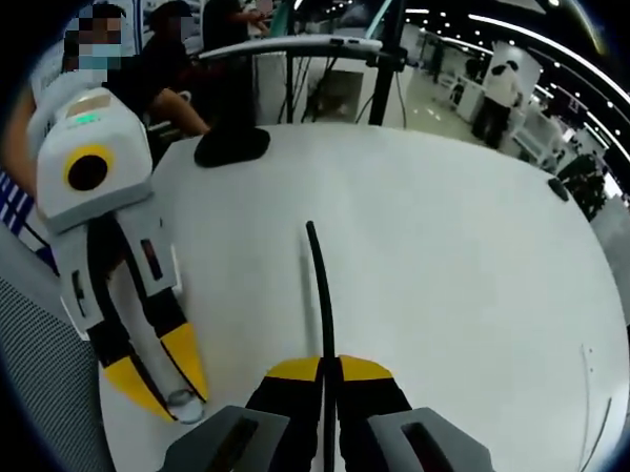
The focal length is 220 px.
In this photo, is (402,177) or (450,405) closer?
(450,405)

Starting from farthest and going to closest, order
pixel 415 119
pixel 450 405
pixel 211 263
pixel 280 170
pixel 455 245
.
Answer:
pixel 415 119 → pixel 280 170 → pixel 455 245 → pixel 211 263 → pixel 450 405

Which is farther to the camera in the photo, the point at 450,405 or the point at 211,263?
the point at 211,263

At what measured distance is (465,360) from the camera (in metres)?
0.125

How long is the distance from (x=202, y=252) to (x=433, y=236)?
0.704 feet

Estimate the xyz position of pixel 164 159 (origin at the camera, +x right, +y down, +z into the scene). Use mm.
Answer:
(-224, -117, 262)

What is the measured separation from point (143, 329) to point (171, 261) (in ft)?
0.263

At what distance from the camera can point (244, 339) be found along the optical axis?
0.438 feet

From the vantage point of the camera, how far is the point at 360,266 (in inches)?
6.80

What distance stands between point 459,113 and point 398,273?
401.4 centimetres

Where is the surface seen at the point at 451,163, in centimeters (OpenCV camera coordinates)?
(21.5, -11.9, 29.3)

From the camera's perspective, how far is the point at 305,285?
16.1 cm

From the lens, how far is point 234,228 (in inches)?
7.45

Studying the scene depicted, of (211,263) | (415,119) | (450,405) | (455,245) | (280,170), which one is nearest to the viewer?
(450,405)

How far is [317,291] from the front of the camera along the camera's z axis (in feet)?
0.518

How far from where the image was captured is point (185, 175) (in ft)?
0.777

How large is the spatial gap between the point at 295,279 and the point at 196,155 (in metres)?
0.210

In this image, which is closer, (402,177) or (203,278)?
(203,278)

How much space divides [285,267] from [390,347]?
9.8 centimetres

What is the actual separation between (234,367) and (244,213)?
0.437 feet

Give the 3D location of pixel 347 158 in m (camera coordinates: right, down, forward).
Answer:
(0.040, -0.097, 0.264)

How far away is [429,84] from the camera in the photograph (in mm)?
3614

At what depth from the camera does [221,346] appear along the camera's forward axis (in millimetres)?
128
